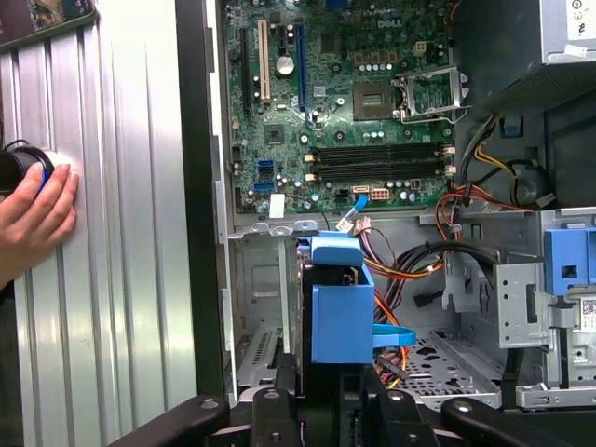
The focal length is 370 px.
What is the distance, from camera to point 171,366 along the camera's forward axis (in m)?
0.436

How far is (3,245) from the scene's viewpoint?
0.382m

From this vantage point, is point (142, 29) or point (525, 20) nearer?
point (525, 20)

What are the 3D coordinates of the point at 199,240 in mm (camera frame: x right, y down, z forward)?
(-68, 8, 255)

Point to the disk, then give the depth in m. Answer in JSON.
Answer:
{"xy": [340, 317], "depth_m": 0.117}

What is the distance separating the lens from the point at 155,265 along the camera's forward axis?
17.08 inches

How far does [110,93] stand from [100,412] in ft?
1.242

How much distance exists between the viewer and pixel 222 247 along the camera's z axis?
0.263m

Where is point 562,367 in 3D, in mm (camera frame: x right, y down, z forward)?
(193, 101, 265)

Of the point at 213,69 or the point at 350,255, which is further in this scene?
the point at 213,69

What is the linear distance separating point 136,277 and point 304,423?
0.368m

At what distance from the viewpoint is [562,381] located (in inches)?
10.42

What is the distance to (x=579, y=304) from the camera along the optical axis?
0.262m

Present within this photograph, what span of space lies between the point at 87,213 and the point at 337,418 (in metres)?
0.417

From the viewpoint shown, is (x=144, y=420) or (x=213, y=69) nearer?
(x=213, y=69)

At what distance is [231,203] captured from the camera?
0.404 m

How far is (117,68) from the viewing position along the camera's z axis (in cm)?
43.0

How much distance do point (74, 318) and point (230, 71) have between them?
0.340 meters
